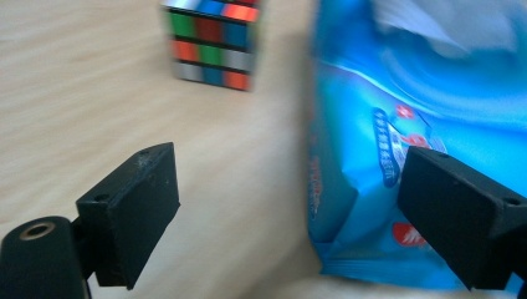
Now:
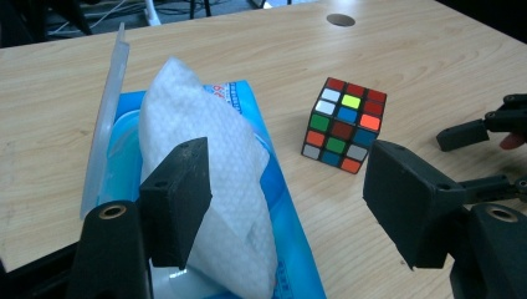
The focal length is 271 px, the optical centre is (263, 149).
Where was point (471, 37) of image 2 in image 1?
out of view
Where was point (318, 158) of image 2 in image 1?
[200, 79]
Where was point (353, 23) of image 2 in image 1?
out of view
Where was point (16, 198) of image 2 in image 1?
out of view
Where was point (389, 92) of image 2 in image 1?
out of view
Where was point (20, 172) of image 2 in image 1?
out of view
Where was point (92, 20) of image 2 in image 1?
out of view
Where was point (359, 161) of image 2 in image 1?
[246, 72]
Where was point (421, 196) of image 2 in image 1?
on the gripper
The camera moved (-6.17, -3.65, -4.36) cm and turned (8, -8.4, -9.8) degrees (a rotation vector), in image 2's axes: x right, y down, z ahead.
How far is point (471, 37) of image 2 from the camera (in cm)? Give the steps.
Same point in image 1: out of view, so can't triangulate
Depth by eye ≈ 45.0 cm
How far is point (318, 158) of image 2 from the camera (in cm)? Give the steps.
Same point in image 1: (200, 79)
Lens distortion: small
Corrected for the turn = (200, 79) rotated by (-8, 8.4, 9.8) degrees = (251, 113)
Shift in x = 251 − 318 = -67 px
Pixels from centre = 251 − 263 = -12 px
Depth = (focal length × move right − pixels from centre × move ahead) ÷ shift = (271 × (-6.17) − (-12) × (-4.36)) ÷ (-67) = (-1672.07 − 52.32) ÷ (-67) = -1724.39 ÷ (-67) = 25.7 cm
